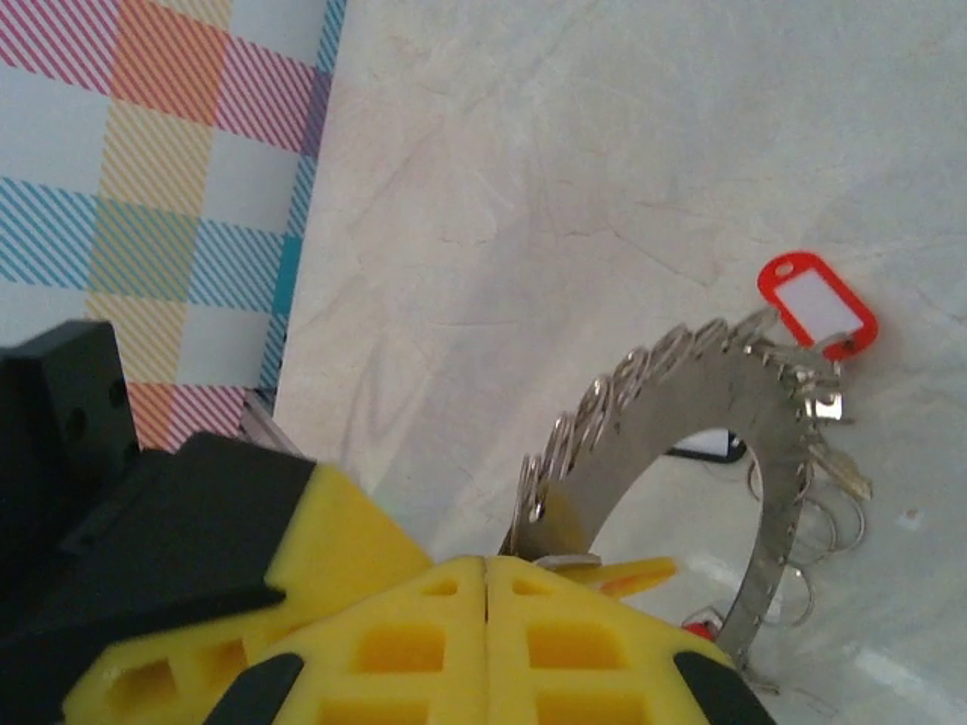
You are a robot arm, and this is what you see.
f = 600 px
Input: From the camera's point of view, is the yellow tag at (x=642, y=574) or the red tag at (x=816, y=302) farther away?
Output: red tag
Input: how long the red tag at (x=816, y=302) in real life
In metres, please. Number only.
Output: 0.044
